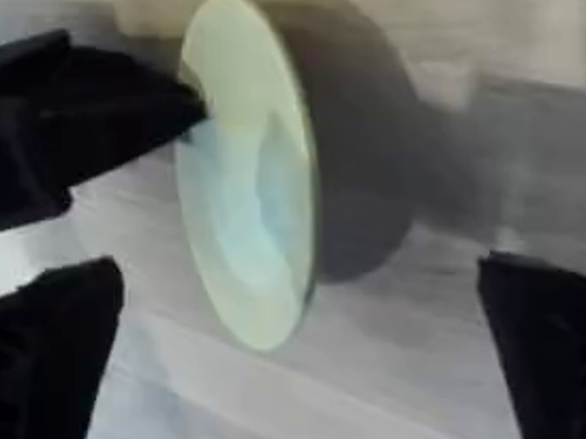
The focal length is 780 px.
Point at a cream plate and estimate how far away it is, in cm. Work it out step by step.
Location: (244, 155)
Edges: (247, 1), (247, 343)
Size in the image = 343 - 1 = 342 px
Physical size ≈ 11.3 cm
Depth = focal length * physical size / size in the image = 780 * 11.3 / 342 = 25.8 cm
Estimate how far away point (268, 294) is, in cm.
25.6
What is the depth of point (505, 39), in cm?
21.1
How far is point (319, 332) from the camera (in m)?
0.304
